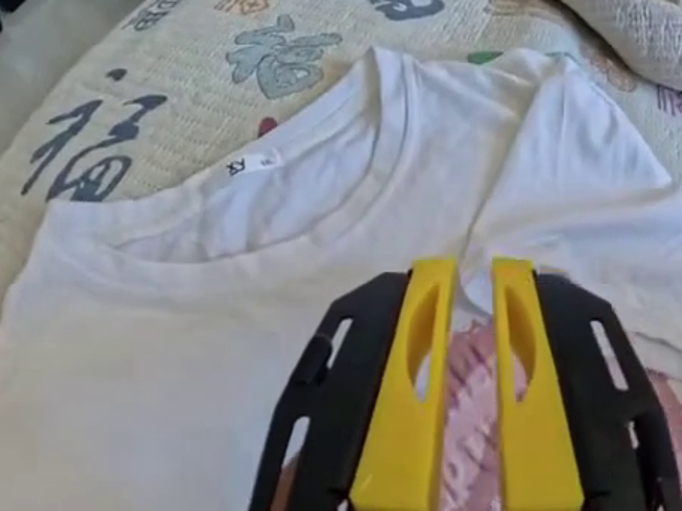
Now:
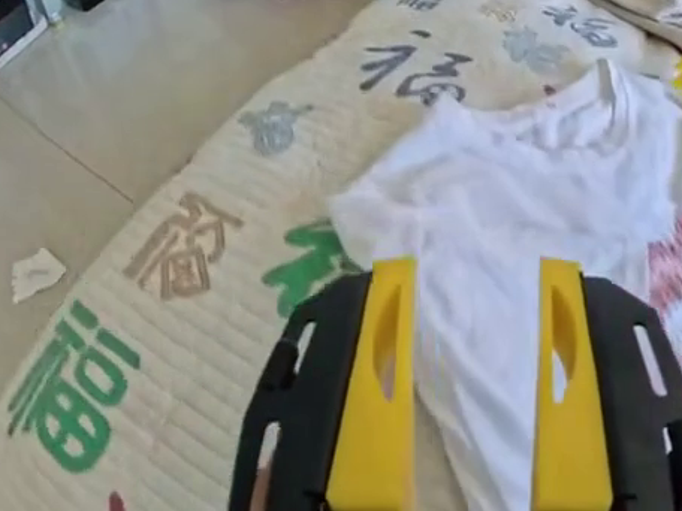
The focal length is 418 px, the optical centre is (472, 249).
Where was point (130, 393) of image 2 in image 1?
out of view
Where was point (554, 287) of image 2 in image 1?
moved
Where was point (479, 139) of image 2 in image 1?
[116, 259]
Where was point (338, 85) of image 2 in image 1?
[12, 190]
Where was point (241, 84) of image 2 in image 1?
hidden
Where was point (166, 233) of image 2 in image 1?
out of view
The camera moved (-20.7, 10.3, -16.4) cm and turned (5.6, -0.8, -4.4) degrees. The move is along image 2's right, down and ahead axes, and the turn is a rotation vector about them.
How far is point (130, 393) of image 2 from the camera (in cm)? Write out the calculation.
Same point in image 1: out of view, so can't triangulate
Estimated depth ≈ 19.5 cm
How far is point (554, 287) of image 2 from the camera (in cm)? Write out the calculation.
Same point in image 1: it moved, so can't triangulate
Estimated depth ≈ 10.6 cm
